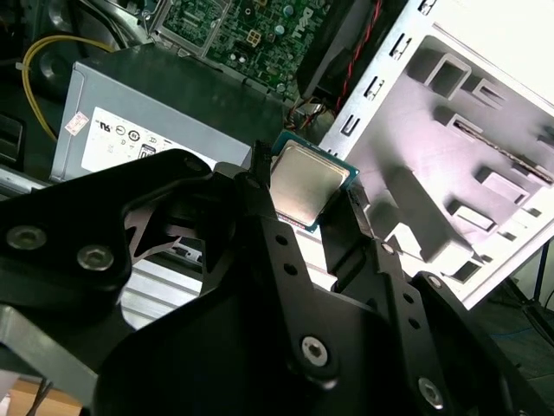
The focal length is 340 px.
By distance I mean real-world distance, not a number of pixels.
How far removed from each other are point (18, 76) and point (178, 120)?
238 mm

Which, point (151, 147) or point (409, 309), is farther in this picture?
point (151, 147)

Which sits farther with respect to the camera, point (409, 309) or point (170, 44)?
point (170, 44)

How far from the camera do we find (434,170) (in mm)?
376

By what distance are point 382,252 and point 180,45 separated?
0.910ft

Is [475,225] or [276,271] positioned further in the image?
[475,225]

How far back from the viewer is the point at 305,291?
76 mm

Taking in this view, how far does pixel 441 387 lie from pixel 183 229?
0.08 m

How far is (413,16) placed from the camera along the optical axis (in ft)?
0.52

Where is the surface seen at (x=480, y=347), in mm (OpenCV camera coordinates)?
(55, 38, 91)

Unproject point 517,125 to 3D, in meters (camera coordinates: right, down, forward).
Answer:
(0.248, -0.083, 0.348)

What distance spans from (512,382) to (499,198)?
368 millimetres

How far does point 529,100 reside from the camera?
33.7cm

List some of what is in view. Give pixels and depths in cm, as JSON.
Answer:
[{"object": "cpu", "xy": [308, 184], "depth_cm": 14.7}]

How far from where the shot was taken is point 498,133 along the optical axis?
0.35 meters

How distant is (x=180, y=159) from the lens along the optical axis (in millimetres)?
107

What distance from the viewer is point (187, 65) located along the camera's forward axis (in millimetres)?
288

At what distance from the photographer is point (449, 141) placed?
35.9 centimetres
